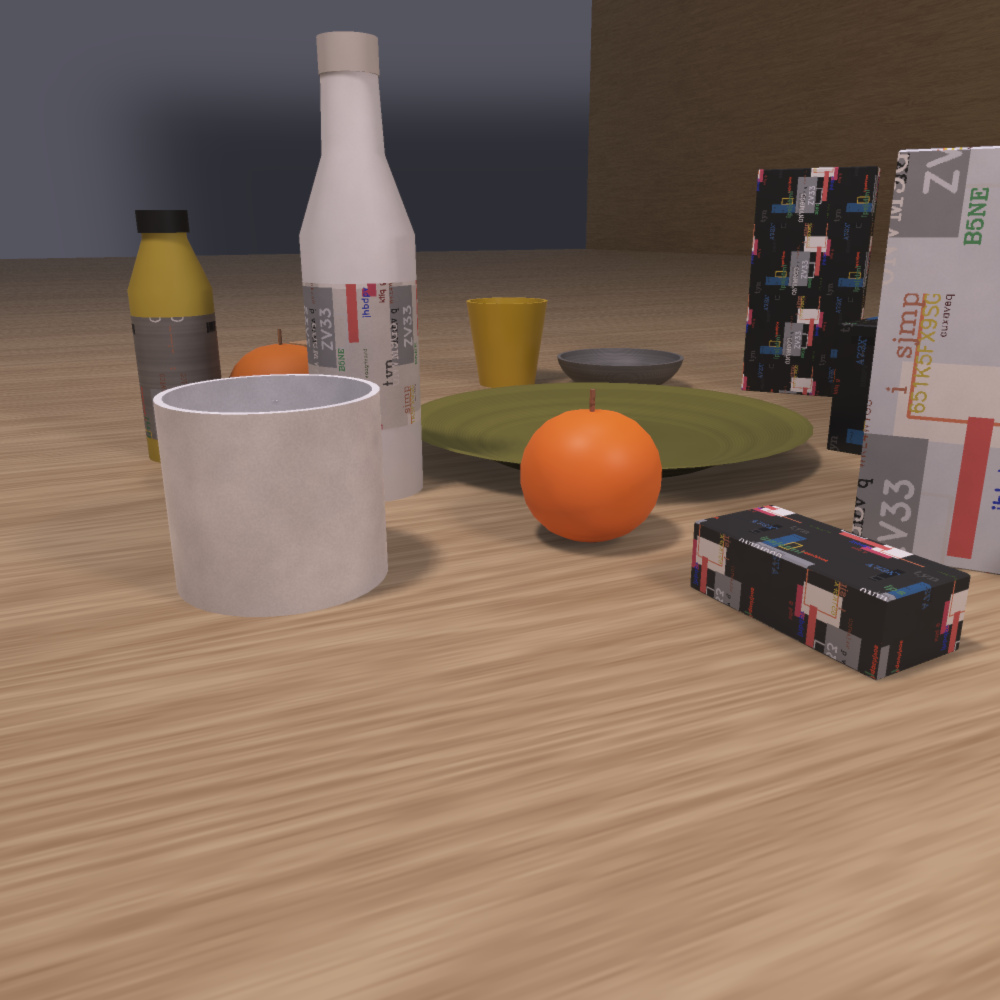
Q: The cup at x=506, y=339 and the bottle at x=170, y=313: which of them is farther from the lens?
A: I think the cup.
Q: depth from camera for the spot at pixel x=315, y=903
Give it in mm.
A: 193 millimeters.
Q: how far is it the spot at pixel x=749, y=612 to the box at x=831, y=588
Give it in mm.
A: approx 42 millimeters
Q: What is the distance between the camera and the box at x=831, y=588, in mm?
A: The depth is 294 millimeters.
Q: please estimate depth for the spot at pixel x=427, y=984
Give it in mm.
A: The camera is 172 millimeters from the spot at pixel x=427, y=984.
Q: The spot at pixel x=327, y=47 is less than 200 millimeters from camera, true? (yes/no)
A: no
Q: Depth of the spot at pixel x=378, y=391 from the viewer, in mm?
A: The spot at pixel x=378, y=391 sits about 352 millimeters away.
Q: Let me know the depth of the spot at pixel x=749, y=612. Give it in mm.
A: It's about 330 millimeters away.
